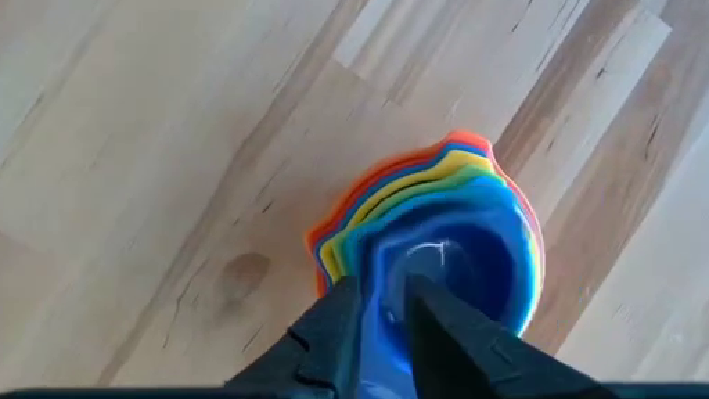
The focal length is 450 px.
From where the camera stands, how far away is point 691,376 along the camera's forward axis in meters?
0.24

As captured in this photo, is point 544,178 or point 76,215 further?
point 544,178

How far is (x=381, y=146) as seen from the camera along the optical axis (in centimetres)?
21.3

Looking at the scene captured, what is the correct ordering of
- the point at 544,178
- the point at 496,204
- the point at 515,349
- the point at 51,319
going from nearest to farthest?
the point at 515,349 → the point at 496,204 → the point at 51,319 → the point at 544,178

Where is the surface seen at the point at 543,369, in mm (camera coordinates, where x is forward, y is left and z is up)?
(62, -26, -24)

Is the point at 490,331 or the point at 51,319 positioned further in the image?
the point at 51,319

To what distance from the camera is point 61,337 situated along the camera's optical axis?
0.636 ft

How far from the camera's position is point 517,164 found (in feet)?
0.73

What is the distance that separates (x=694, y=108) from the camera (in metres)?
0.24

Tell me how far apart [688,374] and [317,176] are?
224 mm

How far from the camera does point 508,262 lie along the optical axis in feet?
0.49

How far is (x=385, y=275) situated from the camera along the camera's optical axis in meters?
0.14

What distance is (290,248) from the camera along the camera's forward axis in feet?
0.68

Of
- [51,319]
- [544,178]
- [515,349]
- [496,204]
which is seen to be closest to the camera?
[515,349]

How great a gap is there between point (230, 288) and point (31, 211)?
93 millimetres

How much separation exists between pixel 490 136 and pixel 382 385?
132 mm

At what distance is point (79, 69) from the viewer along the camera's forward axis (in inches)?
7.61

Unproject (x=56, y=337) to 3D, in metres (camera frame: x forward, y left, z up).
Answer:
(0.194, 0.134, -0.062)

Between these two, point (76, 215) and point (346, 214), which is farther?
point (76, 215)

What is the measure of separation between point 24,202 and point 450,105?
19.8cm

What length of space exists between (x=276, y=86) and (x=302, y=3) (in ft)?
0.13

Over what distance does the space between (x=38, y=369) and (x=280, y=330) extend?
10.9 cm

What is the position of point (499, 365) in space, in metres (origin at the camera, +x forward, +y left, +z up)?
(0.063, -0.021, -0.023)
